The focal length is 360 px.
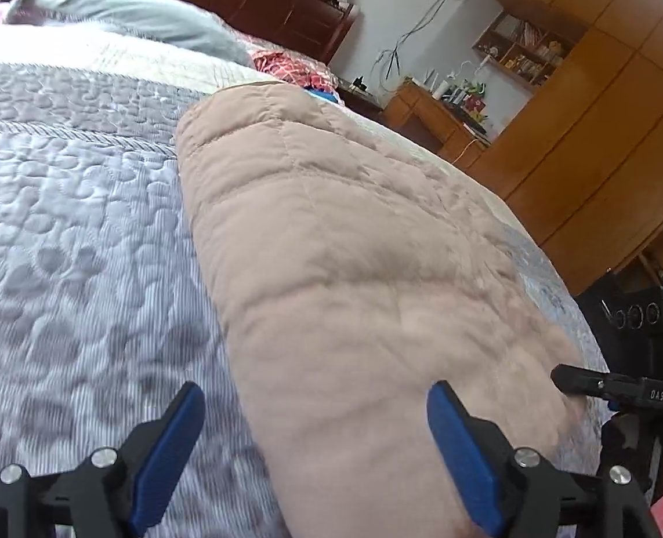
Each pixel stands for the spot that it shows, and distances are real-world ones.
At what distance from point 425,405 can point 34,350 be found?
0.531ft

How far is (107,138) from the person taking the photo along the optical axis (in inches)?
8.74

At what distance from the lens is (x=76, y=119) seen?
217mm

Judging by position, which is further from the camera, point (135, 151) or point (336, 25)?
point (336, 25)

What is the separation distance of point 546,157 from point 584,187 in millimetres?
313

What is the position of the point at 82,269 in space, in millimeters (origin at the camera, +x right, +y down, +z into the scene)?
(-125, -2, 148)

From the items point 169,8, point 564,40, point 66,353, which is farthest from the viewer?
point 564,40

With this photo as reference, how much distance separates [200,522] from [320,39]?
2.84 meters

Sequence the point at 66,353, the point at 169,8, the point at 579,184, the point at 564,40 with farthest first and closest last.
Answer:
the point at 564,40 → the point at 579,184 → the point at 169,8 → the point at 66,353

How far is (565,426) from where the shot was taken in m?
0.16

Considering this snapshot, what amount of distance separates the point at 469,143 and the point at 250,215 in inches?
96.83

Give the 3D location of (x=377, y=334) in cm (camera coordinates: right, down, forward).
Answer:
(1.8, 2.5, 13.3)

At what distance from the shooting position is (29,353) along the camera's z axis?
0.11m

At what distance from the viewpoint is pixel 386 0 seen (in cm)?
221.5

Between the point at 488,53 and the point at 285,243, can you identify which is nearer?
the point at 285,243

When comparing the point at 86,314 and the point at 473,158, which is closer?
the point at 86,314

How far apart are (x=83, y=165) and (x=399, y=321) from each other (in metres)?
0.22

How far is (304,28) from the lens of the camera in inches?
85.70

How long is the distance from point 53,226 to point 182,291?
0.09 meters

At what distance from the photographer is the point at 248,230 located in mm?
156

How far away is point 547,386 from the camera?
0.566 ft

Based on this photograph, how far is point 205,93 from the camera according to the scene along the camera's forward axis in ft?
1.19

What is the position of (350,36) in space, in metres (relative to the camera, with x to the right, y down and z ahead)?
(0.166, -1.862, 2.409)
